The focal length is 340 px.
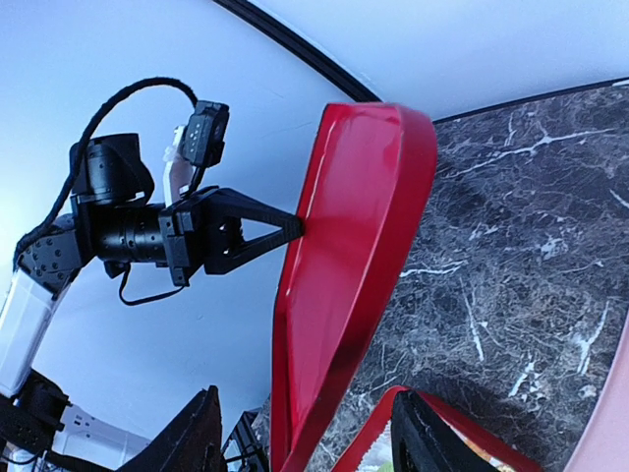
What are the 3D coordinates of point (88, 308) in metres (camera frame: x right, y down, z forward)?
(-0.397, 0.131, 0.522)

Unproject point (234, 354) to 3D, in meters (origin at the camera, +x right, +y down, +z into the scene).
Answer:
(-0.141, 0.234, 0.633)

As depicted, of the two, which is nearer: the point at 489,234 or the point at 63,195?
the point at 63,195

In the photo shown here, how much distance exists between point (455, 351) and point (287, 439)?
0.249 m

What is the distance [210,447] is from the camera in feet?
0.269

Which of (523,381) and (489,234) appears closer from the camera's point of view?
(523,381)

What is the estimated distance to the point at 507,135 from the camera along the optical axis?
42.6cm

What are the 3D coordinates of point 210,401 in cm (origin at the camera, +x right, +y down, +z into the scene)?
(-2.7, 4.7, 8.6)

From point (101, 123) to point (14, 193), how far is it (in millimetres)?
216

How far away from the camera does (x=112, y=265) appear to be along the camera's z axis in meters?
0.305

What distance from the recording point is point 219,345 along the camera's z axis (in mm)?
621

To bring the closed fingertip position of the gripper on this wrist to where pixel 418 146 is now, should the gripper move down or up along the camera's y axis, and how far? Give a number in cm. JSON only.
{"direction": "up", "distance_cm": 7.6}

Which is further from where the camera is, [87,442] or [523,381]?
[87,442]

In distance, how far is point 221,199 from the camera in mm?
266

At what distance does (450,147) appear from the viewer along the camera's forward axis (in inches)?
21.07

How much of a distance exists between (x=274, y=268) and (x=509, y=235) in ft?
1.409

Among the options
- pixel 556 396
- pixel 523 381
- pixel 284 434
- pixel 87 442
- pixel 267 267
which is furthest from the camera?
pixel 267 267

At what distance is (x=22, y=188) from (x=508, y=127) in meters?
0.834

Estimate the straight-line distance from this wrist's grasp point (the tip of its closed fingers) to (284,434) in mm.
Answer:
104

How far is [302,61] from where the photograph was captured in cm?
64.7

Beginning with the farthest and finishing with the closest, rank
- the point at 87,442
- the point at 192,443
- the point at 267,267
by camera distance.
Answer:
the point at 267,267 > the point at 87,442 > the point at 192,443

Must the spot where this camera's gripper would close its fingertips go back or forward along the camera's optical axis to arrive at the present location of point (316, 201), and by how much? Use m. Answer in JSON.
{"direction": "forward", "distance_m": 0.164}

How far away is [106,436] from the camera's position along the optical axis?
0.337 meters

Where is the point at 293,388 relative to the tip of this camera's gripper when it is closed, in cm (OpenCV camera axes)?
(-0.8, 4.8, 11.3)

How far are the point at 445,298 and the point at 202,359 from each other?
46.5 centimetres

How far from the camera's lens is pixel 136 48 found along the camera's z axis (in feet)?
1.712

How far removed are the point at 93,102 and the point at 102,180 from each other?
14.58 inches
